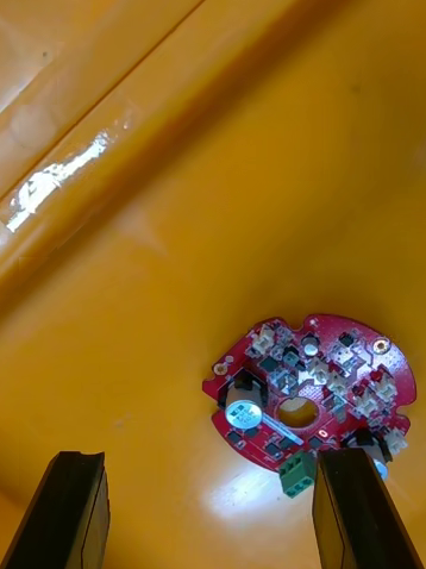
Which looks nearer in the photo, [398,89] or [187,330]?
[398,89]

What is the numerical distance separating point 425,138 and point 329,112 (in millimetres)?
42

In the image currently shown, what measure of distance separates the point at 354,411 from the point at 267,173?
0.113 meters

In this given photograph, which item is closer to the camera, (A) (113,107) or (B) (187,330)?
(A) (113,107)

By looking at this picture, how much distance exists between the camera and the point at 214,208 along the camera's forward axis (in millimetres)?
194

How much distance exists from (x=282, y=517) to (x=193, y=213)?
16.6cm

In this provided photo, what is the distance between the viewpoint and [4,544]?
0.751 ft

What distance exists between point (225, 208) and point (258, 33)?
0.087 m

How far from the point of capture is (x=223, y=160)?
187 millimetres

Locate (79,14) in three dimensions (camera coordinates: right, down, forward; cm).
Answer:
(-5.0, -10.1, 16.7)

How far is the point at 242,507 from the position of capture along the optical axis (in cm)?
24.8

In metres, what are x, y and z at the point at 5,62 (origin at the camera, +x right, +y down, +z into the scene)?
(-0.080, -0.085, 0.172)

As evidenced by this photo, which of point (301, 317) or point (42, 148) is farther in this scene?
point (301, 317)

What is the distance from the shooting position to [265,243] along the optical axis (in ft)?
0.654

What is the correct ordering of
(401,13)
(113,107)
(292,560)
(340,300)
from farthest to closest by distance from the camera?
(292,560), (340,300), (401,13), (113,107)

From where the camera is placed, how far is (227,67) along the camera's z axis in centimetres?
11.8

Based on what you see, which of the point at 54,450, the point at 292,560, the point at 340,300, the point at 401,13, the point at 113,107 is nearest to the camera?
the point at 113,107

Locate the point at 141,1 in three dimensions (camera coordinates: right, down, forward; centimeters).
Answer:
(-1.8, -7.0, 11.0)

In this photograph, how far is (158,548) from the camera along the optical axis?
25.6 cm

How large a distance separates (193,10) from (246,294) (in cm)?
12.2

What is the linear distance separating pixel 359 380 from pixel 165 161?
0.411 feet

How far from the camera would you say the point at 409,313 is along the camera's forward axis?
21.2 cm

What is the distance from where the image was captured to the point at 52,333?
21.1 cm
